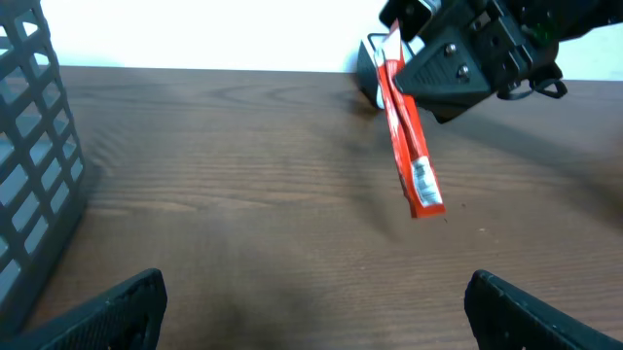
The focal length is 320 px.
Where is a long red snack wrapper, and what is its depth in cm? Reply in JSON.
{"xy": [416, 171], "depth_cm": 22.8}
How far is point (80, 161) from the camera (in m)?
0.268
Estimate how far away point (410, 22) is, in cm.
28.8
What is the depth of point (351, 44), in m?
0.589
